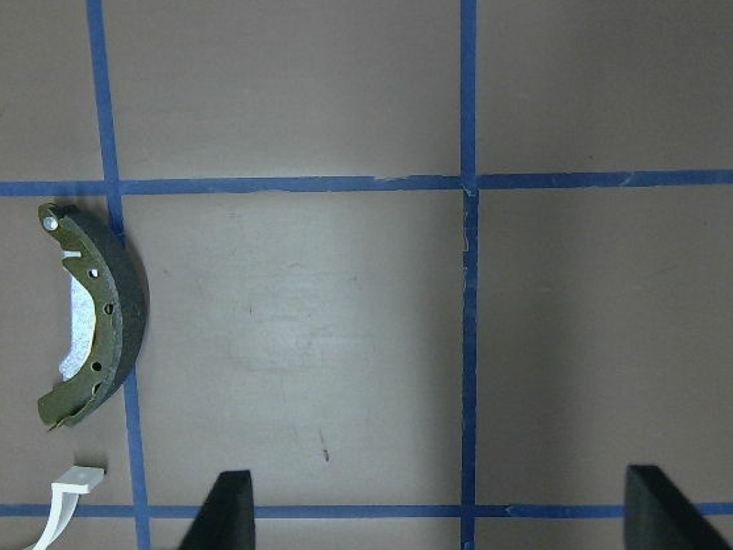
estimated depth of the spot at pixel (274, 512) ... 45.7 centimetres
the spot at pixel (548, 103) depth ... 39.0 centimetres
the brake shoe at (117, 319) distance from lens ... 40.4 centimetres
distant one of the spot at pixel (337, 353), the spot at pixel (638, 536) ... the spot at pixel (337, 353)
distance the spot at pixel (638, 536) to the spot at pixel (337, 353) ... 30.5 centimetres
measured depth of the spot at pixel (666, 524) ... 12.2 centimetres
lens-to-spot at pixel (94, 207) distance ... 42.0 centimetres
